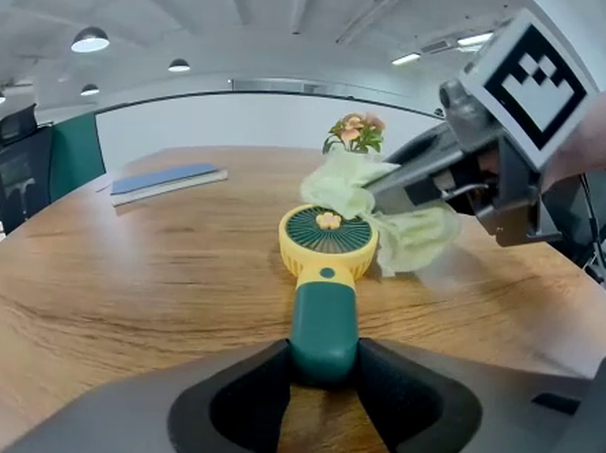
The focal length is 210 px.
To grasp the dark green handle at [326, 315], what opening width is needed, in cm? around 3.3 cm
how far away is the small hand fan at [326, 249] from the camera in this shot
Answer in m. around 0.131 m
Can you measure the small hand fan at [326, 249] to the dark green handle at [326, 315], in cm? around 4.2 cm
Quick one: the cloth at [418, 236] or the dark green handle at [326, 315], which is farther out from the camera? the cloth
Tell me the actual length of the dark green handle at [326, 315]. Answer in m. around 0.053 m
